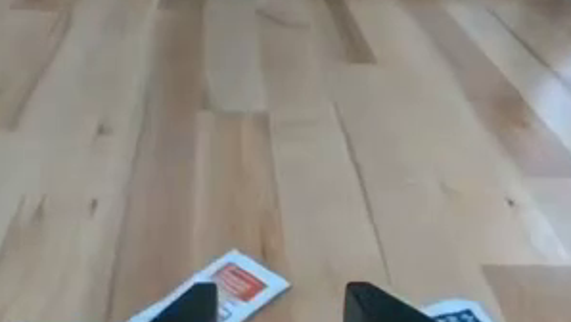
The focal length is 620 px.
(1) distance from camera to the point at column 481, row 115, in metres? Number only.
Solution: 0.417
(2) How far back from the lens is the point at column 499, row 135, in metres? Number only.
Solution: 0.395
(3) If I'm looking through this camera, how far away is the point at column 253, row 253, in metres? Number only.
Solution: 0.282
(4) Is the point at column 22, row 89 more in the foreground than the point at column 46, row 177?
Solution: No
